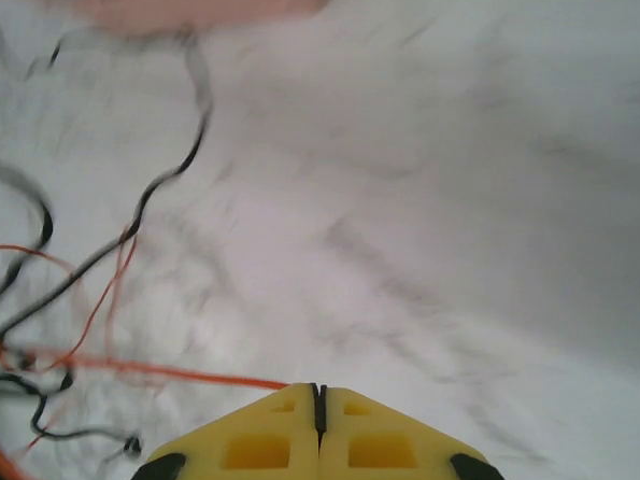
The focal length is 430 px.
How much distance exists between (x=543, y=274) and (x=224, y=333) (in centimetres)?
16.1

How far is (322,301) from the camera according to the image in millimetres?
202

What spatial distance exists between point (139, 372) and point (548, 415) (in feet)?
0.760

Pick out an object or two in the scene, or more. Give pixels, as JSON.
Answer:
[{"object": "orange-red strand", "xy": [189, 372]}]

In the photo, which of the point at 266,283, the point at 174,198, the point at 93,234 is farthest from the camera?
the point at 93,234

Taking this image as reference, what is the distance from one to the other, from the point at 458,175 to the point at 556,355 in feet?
0.252

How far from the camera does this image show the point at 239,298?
9.07 inches

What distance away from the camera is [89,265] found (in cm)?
31.3

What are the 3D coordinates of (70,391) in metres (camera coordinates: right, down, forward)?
(-0.184, 0.112, 0.308)

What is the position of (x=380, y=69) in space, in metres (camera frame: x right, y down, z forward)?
(0.028, -0.080, 0.200)

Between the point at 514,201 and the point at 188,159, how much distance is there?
0.191 m

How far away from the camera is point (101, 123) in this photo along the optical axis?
0.327m

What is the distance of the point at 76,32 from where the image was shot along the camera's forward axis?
1.198 ft

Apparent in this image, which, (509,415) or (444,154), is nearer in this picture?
(509,415)

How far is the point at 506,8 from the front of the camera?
17.2 centimetres

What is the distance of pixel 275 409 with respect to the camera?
0.258 feet

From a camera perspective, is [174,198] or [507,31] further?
[174,198]

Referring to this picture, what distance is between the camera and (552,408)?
0.147m
